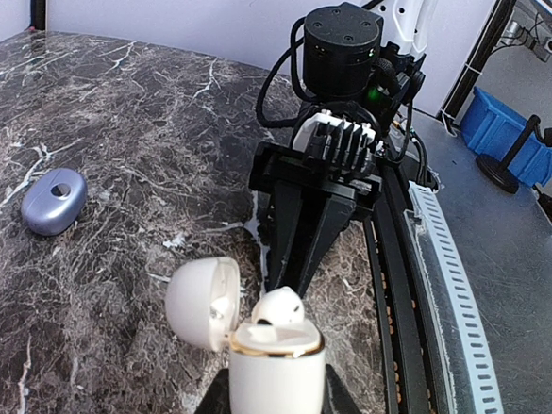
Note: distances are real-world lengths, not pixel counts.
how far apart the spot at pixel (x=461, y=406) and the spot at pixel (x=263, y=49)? Close to 68.5cm.
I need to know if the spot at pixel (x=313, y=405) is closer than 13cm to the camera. yes
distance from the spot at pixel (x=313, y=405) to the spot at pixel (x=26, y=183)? Around 29.8cm.
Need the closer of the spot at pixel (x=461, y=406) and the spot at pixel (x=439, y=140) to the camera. The spot at pixel (x=461, y=406) is closer.
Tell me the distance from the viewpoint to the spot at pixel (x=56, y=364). Roughly 14.7cm from the viewpoint.
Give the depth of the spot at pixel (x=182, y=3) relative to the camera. About 56.2cm from the camera.
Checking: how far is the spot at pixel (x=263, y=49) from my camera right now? Its depth is about 62.6cm.
